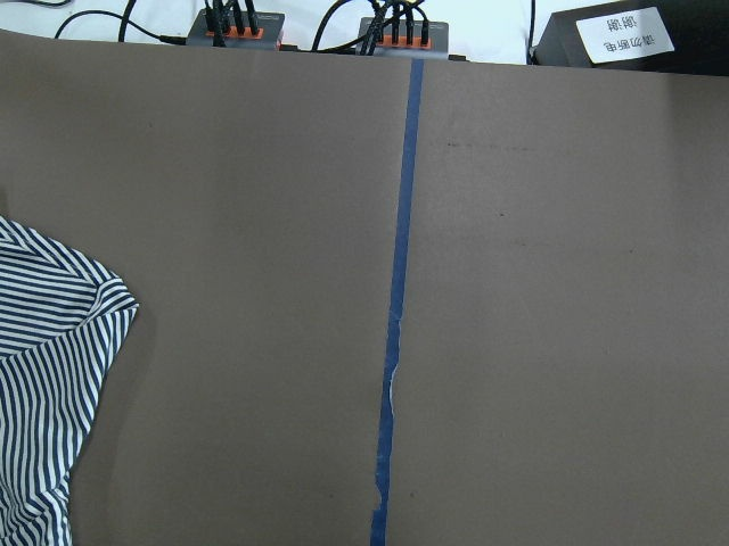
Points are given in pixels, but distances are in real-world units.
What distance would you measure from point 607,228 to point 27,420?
1.465ft

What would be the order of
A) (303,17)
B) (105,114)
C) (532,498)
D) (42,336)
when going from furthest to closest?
(303,17)
(105,114)
(42,336)
(532,498)

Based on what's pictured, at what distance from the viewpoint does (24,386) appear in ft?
1.243

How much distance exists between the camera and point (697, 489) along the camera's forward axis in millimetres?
356

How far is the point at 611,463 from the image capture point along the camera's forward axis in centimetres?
36.1

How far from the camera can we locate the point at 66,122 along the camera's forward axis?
17.23 inches

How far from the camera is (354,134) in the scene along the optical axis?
430mm

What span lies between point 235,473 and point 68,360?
0.145 meters

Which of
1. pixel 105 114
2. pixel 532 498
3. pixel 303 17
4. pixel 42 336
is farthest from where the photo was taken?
pixel 303 17

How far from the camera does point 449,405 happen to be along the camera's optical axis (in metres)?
0.373

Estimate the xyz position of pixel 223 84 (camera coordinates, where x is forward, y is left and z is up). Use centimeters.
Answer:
(44.4, 12.0, 15.7)

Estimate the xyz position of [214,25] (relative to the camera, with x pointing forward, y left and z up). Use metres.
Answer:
(0.513, 0.147, 0.240)

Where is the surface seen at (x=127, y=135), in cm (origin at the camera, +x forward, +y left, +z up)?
(43.4, 19.7, 11.2)

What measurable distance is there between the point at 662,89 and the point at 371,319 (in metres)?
0.307

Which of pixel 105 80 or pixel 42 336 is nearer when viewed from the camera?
pixel 42 336

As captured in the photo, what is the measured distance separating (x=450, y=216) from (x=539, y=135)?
10.1cm

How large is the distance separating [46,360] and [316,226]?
21.9 cm

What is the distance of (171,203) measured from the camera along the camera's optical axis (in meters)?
0.418

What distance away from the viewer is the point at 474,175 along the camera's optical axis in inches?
16.47

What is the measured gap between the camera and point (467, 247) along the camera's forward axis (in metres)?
0.403

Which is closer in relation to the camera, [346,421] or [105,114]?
[346,421]

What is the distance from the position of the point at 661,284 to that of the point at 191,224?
0.360 m

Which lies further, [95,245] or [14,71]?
[14,71]
